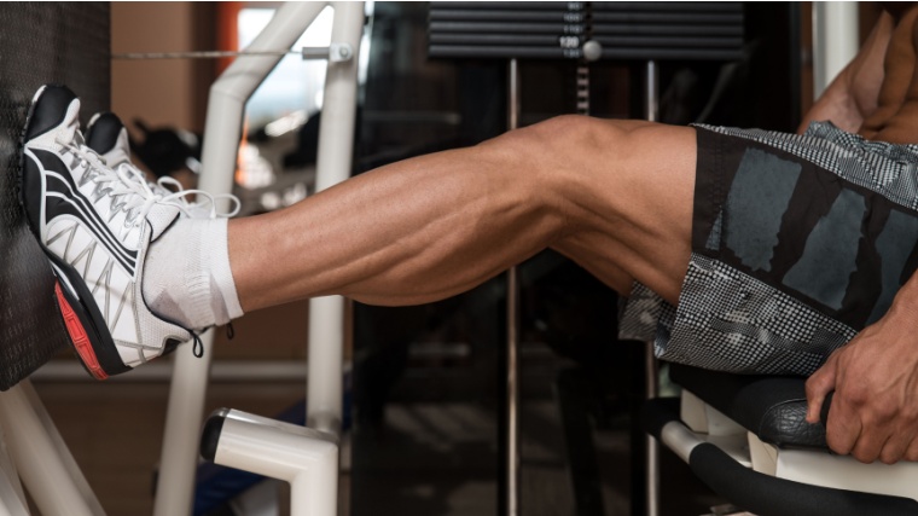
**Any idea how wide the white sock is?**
approx. 0.08 m

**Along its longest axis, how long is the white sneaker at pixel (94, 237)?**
approx. 0.28 m

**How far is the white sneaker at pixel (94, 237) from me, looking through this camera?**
approx. 1.32 m

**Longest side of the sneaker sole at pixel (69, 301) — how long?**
approx. 0.28 m

